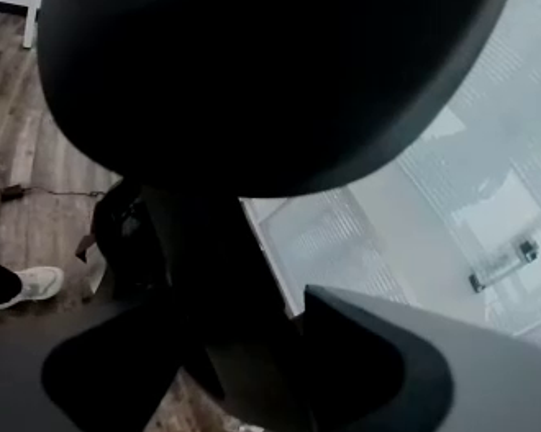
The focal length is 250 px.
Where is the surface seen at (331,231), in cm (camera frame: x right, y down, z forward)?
(29.9, 8.0, 121.2)

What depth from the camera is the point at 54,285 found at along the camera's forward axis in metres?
0.730

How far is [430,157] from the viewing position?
2.952 feet

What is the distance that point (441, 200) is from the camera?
88.5 cm

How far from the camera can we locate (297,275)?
1.382 meters

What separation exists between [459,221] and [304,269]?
2.564 feet

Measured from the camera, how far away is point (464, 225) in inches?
32.73

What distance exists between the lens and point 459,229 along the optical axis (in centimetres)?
84.2

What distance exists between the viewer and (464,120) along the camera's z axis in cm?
78.6

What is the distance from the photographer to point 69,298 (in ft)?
2.638

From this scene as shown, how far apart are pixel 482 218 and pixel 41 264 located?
1.700m

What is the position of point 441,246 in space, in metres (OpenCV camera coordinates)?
(0.609, 0.126, 0.809)

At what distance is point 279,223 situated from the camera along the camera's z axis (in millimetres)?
1464

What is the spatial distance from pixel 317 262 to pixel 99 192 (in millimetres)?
1174

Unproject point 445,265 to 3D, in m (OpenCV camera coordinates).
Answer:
(0.602, 0.191, 0.782)
